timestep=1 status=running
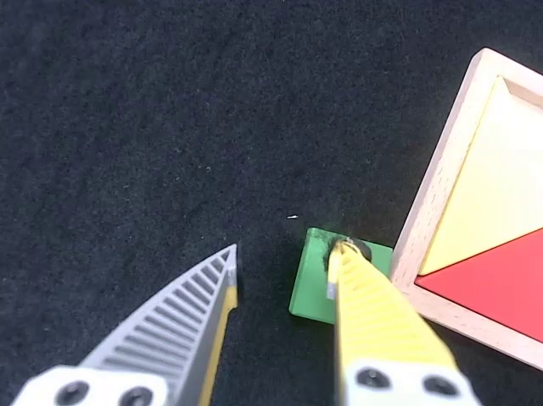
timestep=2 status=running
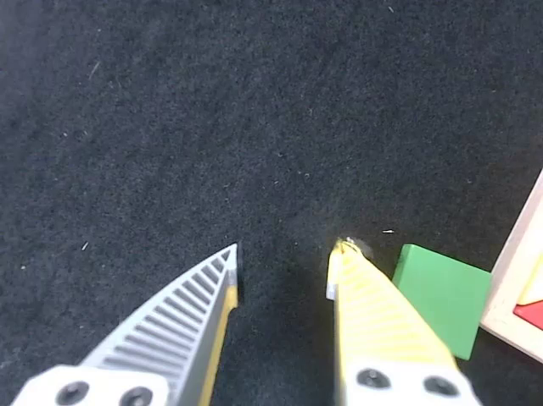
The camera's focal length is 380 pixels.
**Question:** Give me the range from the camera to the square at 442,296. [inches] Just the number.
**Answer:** 5.8

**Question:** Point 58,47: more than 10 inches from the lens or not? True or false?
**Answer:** false

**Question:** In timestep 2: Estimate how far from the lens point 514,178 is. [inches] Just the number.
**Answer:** 6.5

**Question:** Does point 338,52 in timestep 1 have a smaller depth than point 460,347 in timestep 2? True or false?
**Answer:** false

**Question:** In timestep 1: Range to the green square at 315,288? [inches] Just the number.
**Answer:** 5.9

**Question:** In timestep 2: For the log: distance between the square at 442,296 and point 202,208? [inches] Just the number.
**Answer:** 3.9

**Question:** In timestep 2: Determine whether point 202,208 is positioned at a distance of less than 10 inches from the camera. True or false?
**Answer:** true

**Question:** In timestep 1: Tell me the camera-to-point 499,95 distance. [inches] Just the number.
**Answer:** 6.9

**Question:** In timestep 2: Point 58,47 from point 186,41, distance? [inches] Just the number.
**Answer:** 2.1

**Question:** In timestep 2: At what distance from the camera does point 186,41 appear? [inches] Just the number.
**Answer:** 6.5

